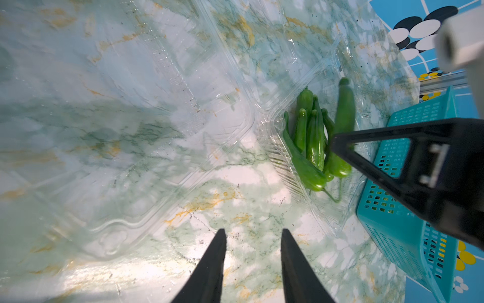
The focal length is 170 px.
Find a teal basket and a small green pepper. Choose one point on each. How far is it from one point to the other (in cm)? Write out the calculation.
Teal basket: at (419, 248), depth ≈ 22.8 cm
Small green pepper: at (313, 178), depth ≈ 22.0 cm
Difference in the image plane ≈ 17.2 cm
Depth difference = 22.8 − 22.0 = 0.8 cm
Distance = √(difference in the image plane² + depth difference²) = √(17.2² + 0.8²) = 17.2 cm
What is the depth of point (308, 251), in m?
0.263
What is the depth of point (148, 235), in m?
0.150
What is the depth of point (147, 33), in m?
0.149
